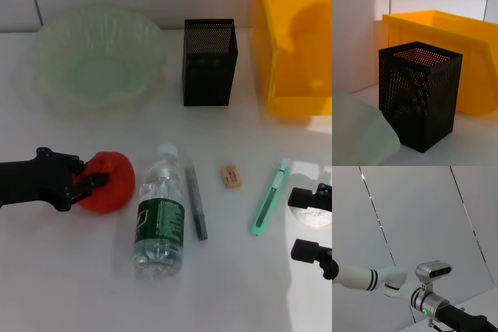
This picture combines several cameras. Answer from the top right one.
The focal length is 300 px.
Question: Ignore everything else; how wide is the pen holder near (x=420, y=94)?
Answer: 99 millimeters

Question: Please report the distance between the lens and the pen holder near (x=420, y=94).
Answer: 329 millimeters

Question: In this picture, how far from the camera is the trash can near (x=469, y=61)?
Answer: 417 millimeters

